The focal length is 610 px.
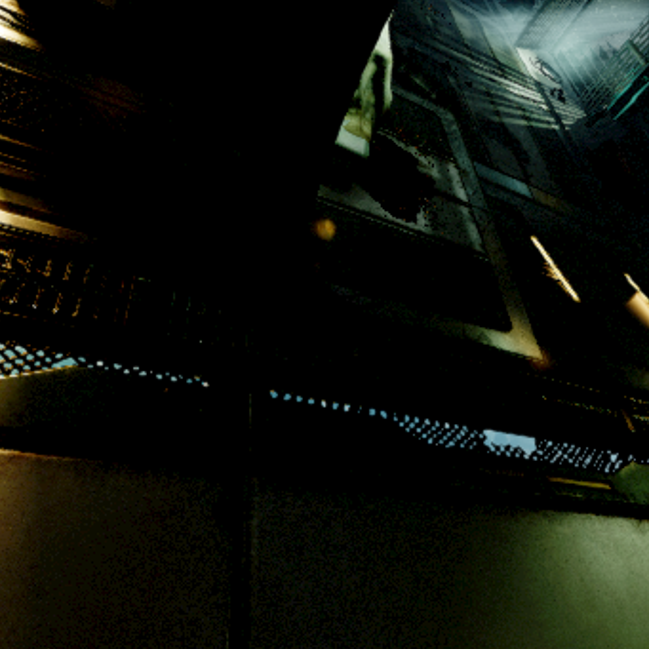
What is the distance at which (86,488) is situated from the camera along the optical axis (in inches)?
102

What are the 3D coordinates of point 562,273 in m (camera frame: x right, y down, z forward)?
(2.60, -0.56, 6.17)

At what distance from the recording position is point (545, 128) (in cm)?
995

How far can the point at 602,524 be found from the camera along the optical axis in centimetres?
369

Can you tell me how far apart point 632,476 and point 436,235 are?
234 centimetres

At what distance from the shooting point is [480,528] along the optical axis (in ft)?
10.7

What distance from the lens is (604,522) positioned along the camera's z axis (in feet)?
12.2

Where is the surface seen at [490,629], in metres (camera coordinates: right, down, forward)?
(0.83, 1.46, 2.94)

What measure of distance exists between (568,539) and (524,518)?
323 millimetres

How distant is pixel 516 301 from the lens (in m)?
4.84

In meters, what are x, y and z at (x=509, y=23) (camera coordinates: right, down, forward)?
(4.45, -7.12, 13.41)

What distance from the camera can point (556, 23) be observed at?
1251 centimetres

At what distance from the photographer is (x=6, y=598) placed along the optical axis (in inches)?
90.0

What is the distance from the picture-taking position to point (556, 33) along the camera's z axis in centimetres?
1287
